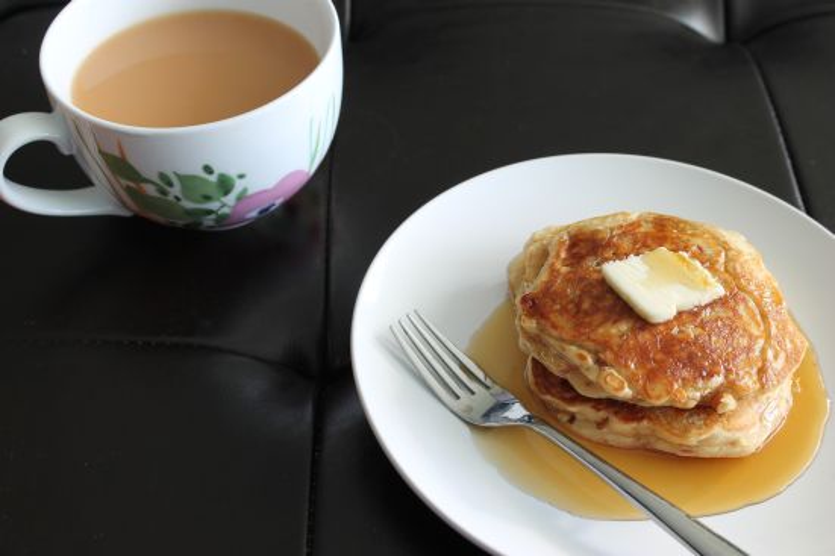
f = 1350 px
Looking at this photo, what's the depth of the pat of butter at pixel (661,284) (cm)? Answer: 43.4 cm
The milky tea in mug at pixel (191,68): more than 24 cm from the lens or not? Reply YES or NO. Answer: YES
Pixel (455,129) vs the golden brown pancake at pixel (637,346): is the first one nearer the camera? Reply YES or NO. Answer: NO
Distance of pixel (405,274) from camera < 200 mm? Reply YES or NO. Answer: NO
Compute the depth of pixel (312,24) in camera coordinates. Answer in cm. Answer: 50.8 cm
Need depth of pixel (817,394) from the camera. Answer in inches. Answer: 17.7 in
